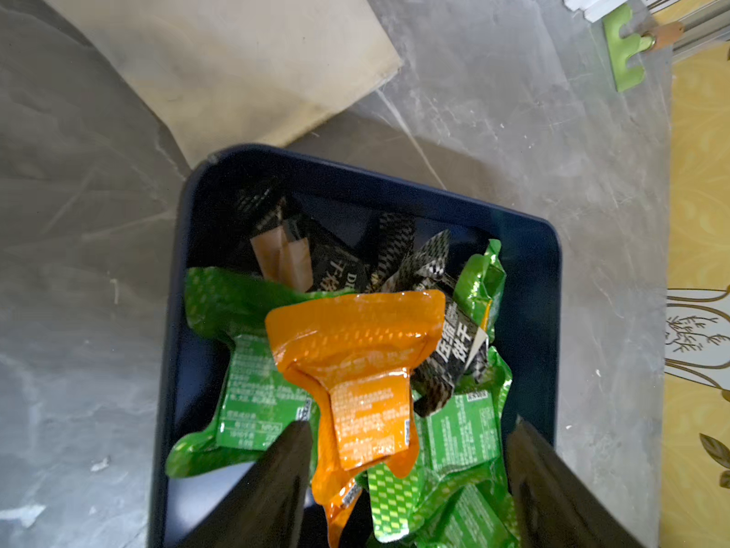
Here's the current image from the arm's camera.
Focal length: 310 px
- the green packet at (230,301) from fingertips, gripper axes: 0.069 m to the left; 0.022 m up; 0.040 m forward
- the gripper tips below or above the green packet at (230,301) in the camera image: below
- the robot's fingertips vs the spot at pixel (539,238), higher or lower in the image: lower
